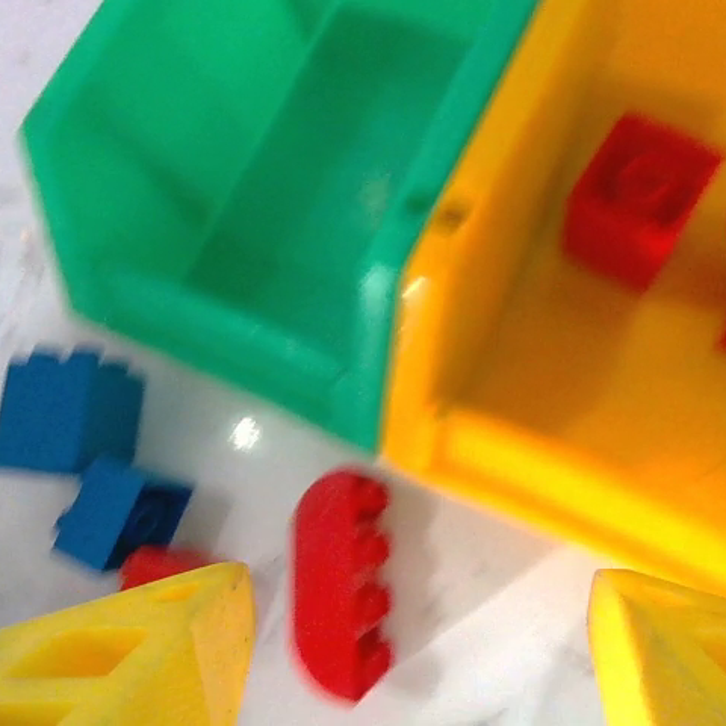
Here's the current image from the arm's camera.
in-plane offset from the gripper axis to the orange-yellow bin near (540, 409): right: 4 cm, then down: 2 cm
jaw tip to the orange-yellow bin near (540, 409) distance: 11 cm
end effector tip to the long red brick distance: 8 cm
